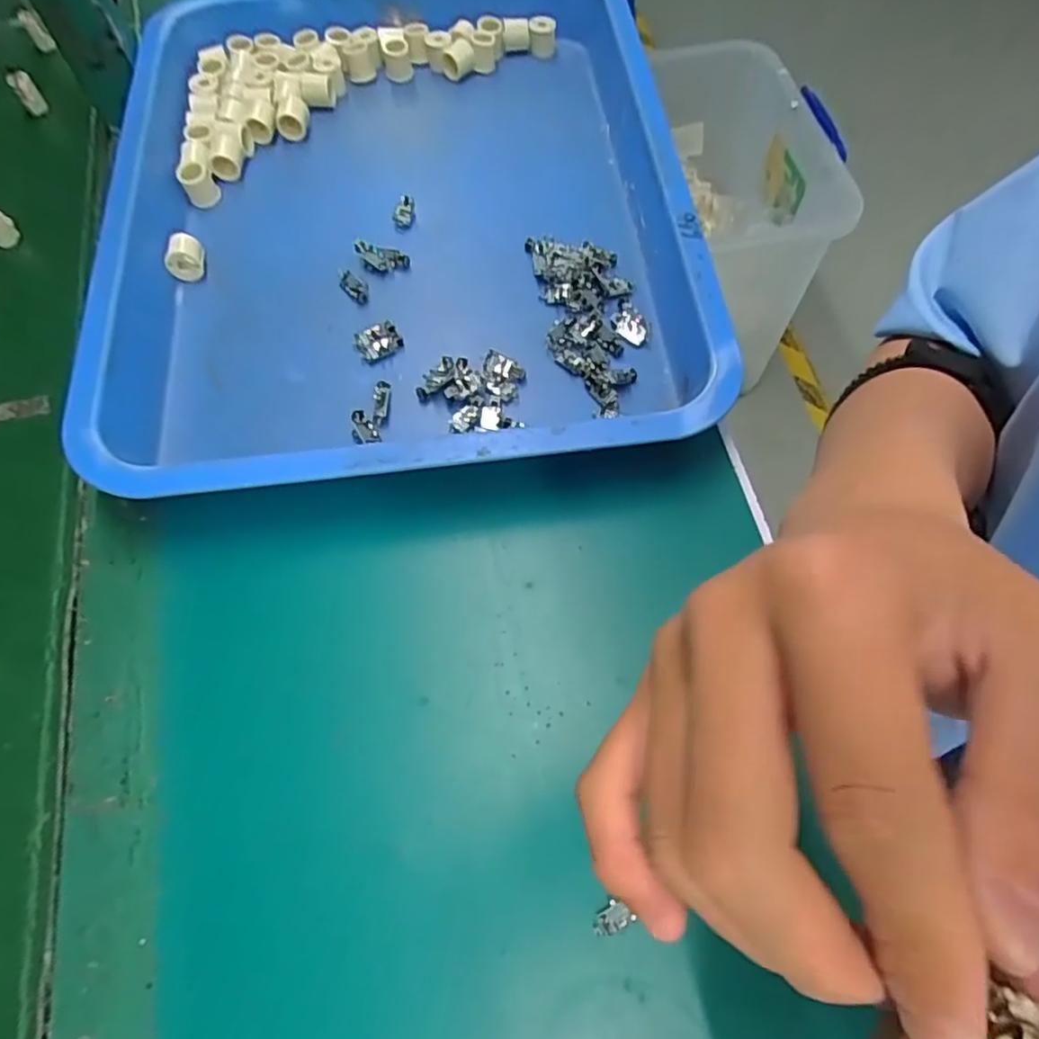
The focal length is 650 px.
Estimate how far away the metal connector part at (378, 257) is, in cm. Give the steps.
Opposite edges: (355, 253), (410, 266)
True size ≈ 3.5 cm
Size in the image = √((410 - 355)² + (266 - 253)²) = 57 px
Depth = focal length × true size / size in the image = 650 × 3.5 / 57 = 39.9 cm
